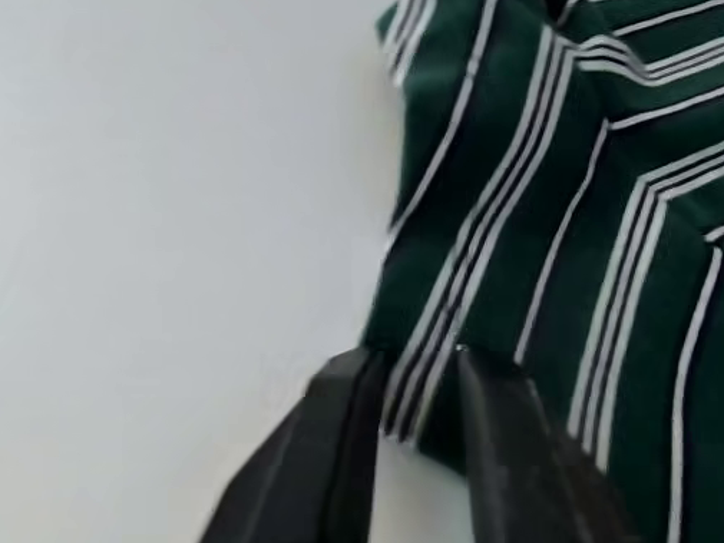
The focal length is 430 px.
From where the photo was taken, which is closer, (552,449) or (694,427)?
(552,449)

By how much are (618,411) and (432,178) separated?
0.074 meters

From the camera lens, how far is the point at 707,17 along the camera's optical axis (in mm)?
141

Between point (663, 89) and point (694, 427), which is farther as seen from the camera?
point (663, 89)

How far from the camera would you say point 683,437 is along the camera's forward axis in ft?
0.307

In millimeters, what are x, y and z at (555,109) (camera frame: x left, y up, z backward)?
(-53, 44, -119)

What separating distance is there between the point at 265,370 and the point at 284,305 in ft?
0.055

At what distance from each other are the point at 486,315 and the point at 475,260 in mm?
14

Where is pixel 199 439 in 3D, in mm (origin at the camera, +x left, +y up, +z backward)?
(37, -39, -102)

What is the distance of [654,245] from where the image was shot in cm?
11.1

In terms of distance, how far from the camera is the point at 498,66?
0.385 ft

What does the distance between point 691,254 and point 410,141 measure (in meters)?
0.081

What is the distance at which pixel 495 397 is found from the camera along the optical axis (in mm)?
69

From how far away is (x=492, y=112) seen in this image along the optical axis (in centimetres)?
11.4

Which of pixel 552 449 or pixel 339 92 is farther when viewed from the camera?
pixel 339 92

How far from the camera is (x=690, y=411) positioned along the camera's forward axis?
0.095 metres

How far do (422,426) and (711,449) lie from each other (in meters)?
0.069

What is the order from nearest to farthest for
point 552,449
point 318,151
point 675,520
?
point 552,449, point 675,520, point 318,151

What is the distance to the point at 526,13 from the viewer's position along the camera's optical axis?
0.125 meters

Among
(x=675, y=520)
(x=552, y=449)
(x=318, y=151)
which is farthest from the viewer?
(x=318, y=151)

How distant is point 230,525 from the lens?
0.056 meters

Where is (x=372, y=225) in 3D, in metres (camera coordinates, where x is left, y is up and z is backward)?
(-0.003, 0.012, -0.117)

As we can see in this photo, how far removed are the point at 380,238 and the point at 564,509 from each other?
0.254 ft
